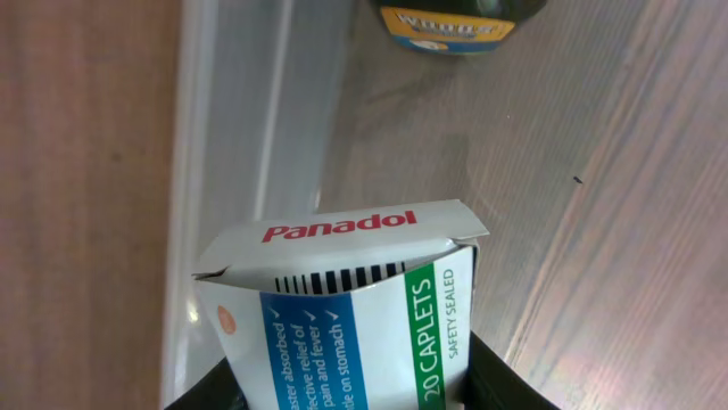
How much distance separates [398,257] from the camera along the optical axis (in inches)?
2.44

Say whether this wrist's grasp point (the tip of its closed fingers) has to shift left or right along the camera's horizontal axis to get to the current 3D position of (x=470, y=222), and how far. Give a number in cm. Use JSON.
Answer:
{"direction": "right", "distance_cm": 2.0}

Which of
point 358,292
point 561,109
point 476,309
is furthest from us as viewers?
point 476,309

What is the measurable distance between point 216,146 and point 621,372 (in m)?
0.234

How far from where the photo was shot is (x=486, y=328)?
0.189 m

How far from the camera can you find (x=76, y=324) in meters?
0.238

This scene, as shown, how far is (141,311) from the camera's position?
0.225m

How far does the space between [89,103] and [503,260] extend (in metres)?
0.226

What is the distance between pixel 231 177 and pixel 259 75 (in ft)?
0.172

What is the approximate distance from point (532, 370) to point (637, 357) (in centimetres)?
5.0

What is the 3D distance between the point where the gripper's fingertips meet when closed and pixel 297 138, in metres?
0.110

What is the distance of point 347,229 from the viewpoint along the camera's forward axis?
0.226 feet

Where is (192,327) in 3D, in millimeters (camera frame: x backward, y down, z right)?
(-221, 73, -103)

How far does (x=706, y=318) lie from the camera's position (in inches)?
6.71

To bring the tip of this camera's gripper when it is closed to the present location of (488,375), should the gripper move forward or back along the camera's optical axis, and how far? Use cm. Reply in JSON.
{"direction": "back", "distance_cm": 3.1}

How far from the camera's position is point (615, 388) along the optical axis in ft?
0.615

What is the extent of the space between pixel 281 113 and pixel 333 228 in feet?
0.396

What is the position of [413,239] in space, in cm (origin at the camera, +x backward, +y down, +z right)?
(-6.3, 0.6, 0.8)

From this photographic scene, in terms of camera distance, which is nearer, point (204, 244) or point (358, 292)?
point (358, 292)

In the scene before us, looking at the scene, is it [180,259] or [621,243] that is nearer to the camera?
[621,243]

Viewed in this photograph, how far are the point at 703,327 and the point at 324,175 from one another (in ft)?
0.631

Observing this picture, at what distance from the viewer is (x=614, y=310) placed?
0.177m

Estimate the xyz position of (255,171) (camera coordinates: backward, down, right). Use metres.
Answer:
(-0.186, -0.018, -0.054)

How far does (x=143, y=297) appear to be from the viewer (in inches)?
8.71

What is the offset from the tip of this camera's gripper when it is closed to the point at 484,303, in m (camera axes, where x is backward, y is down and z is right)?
(-0.090, 0.015, 0.062)

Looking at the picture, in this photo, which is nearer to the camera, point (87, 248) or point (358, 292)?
point (358, 292)

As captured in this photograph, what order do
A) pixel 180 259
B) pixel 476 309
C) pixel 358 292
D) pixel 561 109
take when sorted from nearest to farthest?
1. pixel 358 292
2. pixel 561 109
3. pixel 476 309
4. pixel 180 259
